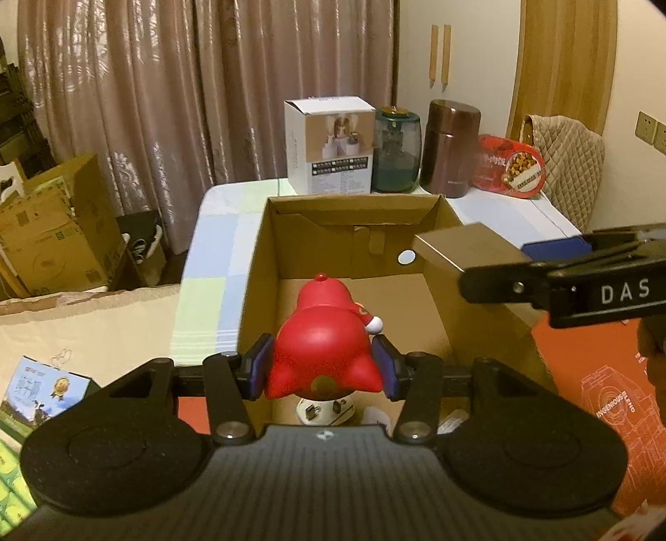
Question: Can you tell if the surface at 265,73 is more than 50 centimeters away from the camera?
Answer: Yes

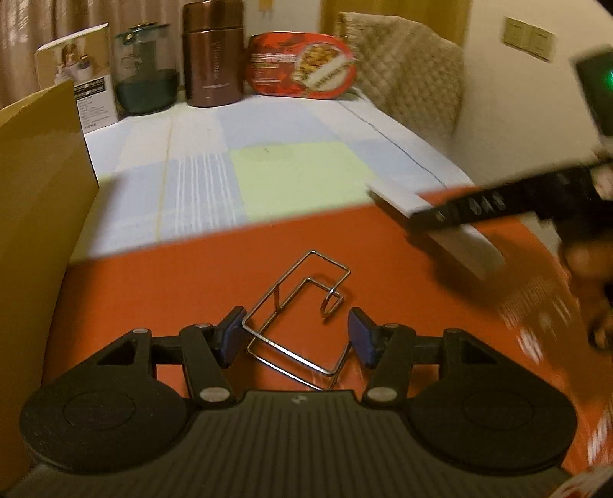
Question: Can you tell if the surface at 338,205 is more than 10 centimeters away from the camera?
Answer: Yes

